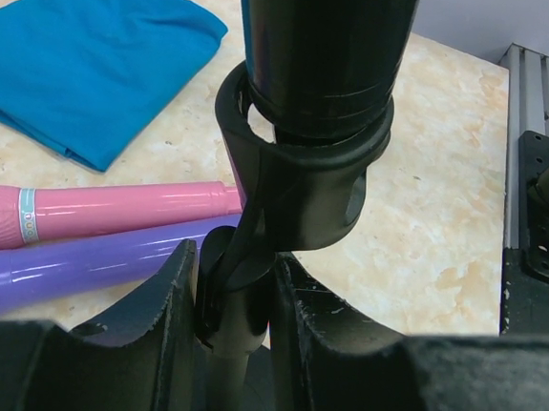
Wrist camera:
<question>Is the pink microphone located at 79,215 further back in the scene than the clip located at 300,174? Yes or no?</question>
<answer>yes</answer>
<question>How far back from the lens is the table located at 433,189? Answer in a sentence.</question>
<answer>The range from the camera to the table located at 433,189 is 0.404 metres.</answer>
<question>depth of the blue cloth located at 79,56 relative to the spot at 323,119, how much more
Answer in a sentence.</question>
<answer>The blue cloth located at 79,56 sits deeper in the scene than the spot at 323,119, by 0.285 metres.</answer>
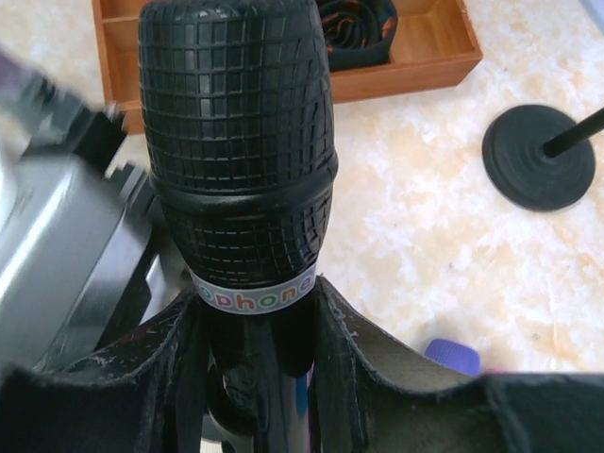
<question>Is the spot at 286,417 further back in the scene than the spot at 242,126? Yes or no?</question>
<answer>yes</answer>
<question>How far back from the lens is the black microphone located at 239,141? Answer in a sentence.</question>
<answer>The range from the camera to the black microphone located at 239,141 is 0.077 metres.</answer>
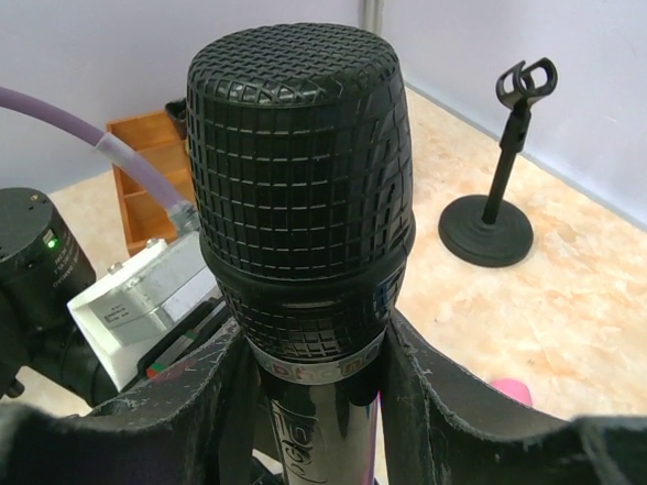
<question>Is the black microphone located at 303,171 further back in the scene than the spot at 472,187? Yes or no?</question>
<answer>no</answer>
<question>How far back from the lens is the spot at 245,453? Answer in a sentence.</question>
<answer>The range from the camera to the spot at 245,453 is 0.104 metres.</answer>
